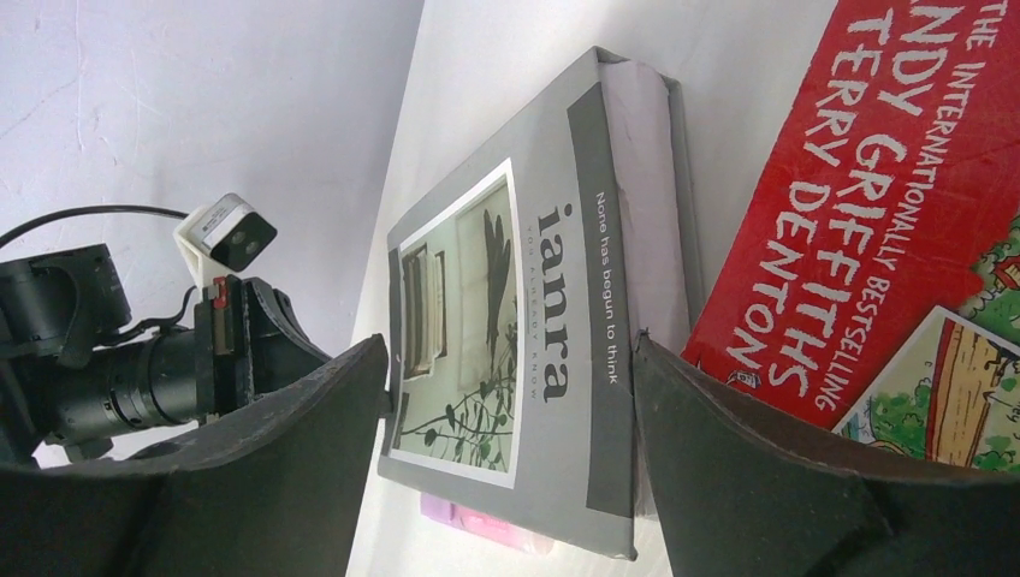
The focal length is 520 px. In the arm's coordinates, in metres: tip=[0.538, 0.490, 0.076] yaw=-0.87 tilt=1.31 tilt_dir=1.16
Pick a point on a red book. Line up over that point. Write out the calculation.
Red book: at (887, 198)
Going straight down, the gripper lands at: (595, 349)
Error right in the image ≈ 0.075 m
Error up in the image ≈ 0.033 m
Image right, in the arm's axes = (cos(yaw), sin(yaw)) = (cos(-0.87), sin(-0.87)) = (0.645, -0.764)
Image up, in the arm's axes = (-sin(yaw), cos(yaw)) = (0.764, 0.645)
Move = error right × image right + error up × image up = 0.075 × (0.645, -0.764) + 0.033 × (0.764, 0.645) = (0.074, -0.036) m
Goal = tip + move = (0.538, 0.490) + (0.074, -0.036) = (0.612, 0.454) m
Distance to move = √(0.074² + (-0.036)²) = 0.082 m
Already lined up (within 0.02 m)? 0.082 ≥ 0.02, so no
